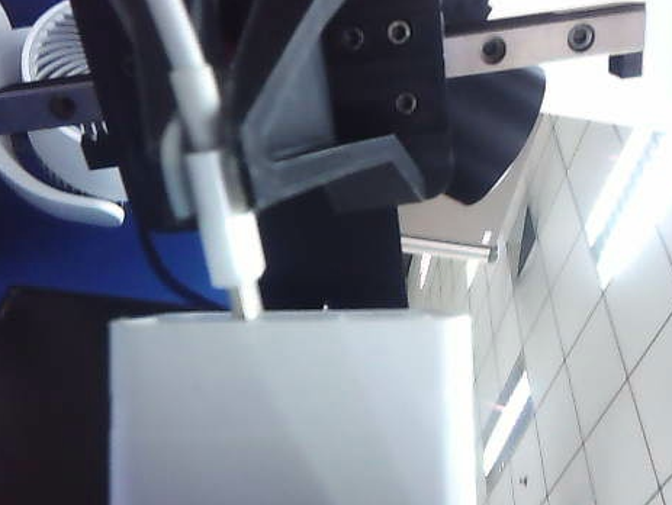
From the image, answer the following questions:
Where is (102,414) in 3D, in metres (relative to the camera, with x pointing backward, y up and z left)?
(-0.511, -0.123, 0.177)

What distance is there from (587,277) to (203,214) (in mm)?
4193

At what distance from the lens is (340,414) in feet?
0.25

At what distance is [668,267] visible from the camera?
325.5 centimetres

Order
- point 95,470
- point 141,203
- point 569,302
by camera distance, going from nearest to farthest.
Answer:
point 141,203, point 95,470, point 569,302

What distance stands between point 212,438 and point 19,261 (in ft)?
2.58

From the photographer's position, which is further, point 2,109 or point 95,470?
point 95,470

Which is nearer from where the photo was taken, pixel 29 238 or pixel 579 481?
pixel 29 238

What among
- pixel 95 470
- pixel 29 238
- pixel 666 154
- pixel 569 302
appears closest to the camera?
pixel 95 470

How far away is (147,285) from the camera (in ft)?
2.51

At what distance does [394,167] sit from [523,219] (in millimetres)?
4978

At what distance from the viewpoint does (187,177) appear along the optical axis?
3.35 inches

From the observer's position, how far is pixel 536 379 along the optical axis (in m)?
4.34

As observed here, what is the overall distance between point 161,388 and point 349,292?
0.10 meters

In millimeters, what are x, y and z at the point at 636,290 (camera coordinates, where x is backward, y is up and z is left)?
(-3475, -207, -1616)

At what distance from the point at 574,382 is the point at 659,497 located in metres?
0.99

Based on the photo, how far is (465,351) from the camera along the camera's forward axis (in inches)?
3.20

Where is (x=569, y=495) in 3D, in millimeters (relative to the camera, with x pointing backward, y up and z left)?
(-3663, -1383, -1328)

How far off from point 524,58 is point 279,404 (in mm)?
136

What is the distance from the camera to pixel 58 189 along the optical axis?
73.0 cm

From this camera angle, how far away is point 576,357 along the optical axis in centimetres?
390.2

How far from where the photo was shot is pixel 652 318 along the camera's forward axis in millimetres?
3293

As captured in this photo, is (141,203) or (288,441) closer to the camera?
(288,441)
